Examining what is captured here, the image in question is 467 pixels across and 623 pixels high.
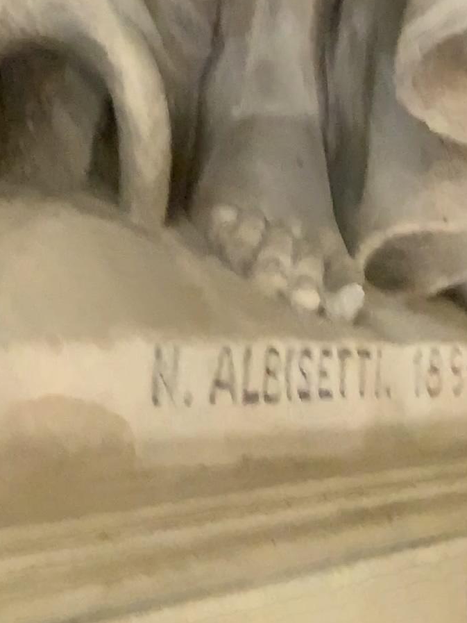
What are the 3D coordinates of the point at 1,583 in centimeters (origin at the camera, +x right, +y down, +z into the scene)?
(-17, 20, 83)

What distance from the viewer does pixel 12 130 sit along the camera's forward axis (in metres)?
1.45

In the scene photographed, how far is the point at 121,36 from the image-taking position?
131 cm

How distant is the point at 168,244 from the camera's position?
4.35ft

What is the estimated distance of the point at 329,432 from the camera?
128cm

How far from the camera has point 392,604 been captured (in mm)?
1236

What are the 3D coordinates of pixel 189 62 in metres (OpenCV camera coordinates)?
(-0.06, -0.35, 1.55)

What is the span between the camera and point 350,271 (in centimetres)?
137

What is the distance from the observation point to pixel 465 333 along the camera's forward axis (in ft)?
5.04

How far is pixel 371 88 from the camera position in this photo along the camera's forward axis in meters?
1.41

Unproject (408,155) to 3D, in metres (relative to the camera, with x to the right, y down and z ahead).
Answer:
(0.21, -0.19, 1.38)

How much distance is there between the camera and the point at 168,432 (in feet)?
3.57
